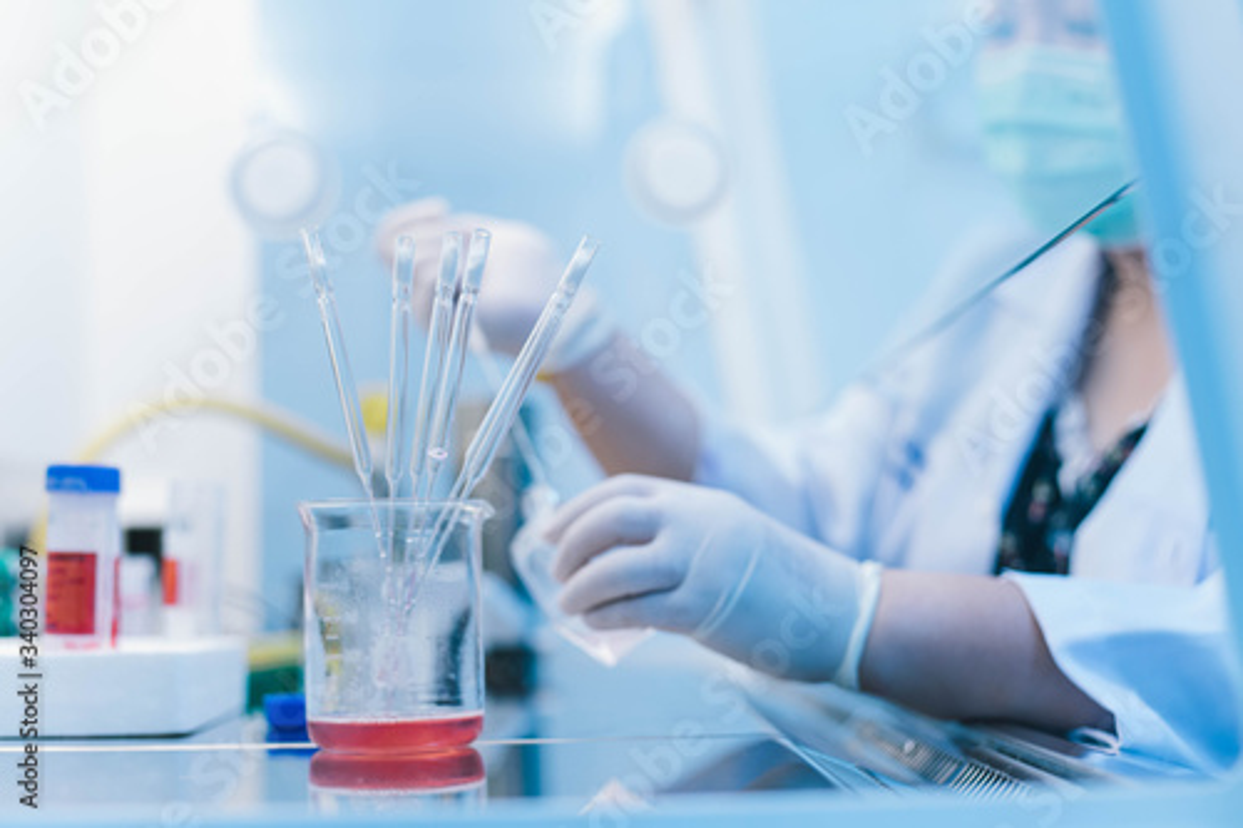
From the camera's viewpoint, the farther of the plastic vial near 83,555 and the glass beaker near 391,625 is the plastic vial.
To grasp the plastic vial near 83,555, the gripper must open about 1.4 inches.
The glass beaker near 391,625 has a width of 2.9 inches.
